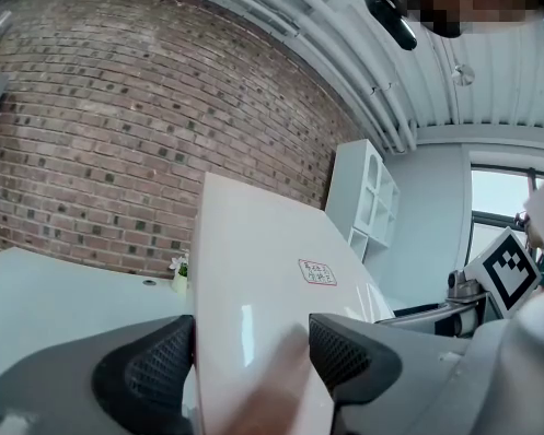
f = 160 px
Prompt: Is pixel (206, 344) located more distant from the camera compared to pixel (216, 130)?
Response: No.

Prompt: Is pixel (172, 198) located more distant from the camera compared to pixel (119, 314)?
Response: Yes.

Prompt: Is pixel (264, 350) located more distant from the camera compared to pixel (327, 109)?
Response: No.

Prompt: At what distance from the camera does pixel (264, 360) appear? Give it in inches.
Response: 2.9 inches.

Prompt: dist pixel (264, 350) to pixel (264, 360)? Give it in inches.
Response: 0.2 inches.

